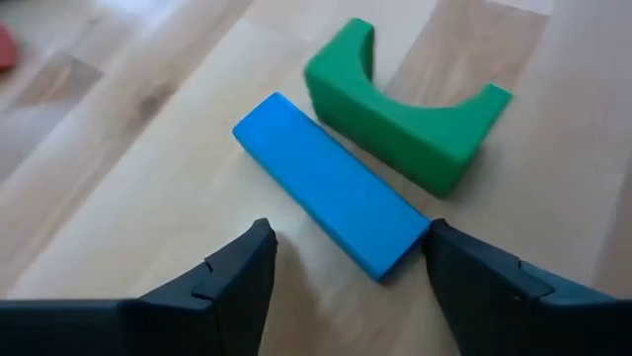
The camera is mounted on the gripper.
1. How far do the fingertips need to slide left or right to match up with the long blue block seen at (362,214)?
0.3 centimeters to the right.
2. gap between jaw tips and the green arch block seen at (425,139)?
About 4.2 centimeters.
